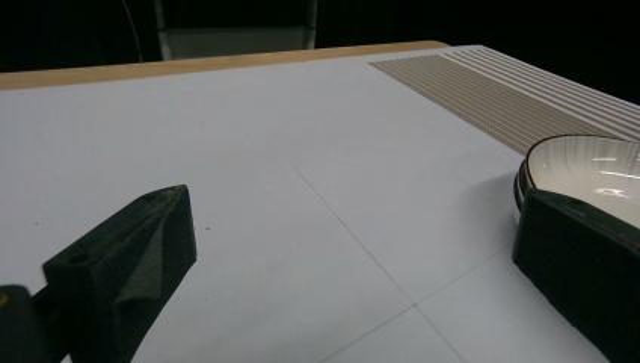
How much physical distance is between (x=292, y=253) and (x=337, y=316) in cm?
4.6

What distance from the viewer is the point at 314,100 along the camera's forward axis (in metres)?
0.360

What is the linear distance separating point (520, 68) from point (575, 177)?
34.4cm

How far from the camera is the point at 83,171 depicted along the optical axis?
0.227 meters

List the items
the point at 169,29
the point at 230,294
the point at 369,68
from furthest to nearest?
1. the point at 169,29
2. the point at 369,68
3. the point at 230,294

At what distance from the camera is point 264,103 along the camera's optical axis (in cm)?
34.0

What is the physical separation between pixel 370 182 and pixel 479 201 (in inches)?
3.38

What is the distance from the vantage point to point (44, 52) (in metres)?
1.292

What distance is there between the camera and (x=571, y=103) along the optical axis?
431 millimetres

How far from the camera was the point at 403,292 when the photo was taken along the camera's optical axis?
0.184m

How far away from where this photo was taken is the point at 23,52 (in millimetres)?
1269

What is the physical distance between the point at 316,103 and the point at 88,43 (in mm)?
1440

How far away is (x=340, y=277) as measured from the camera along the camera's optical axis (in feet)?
0.611

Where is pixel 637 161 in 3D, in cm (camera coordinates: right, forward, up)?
(24.9, 25.4, 1.6)

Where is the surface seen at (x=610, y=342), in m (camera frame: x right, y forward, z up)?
(0.056, 0.063, -0.031)

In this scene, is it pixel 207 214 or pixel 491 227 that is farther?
pixel 491 227

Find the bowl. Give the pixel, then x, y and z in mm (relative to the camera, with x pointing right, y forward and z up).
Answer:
(583, 170), at (211, 258, 9)

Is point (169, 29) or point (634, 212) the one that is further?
point (169, 29)
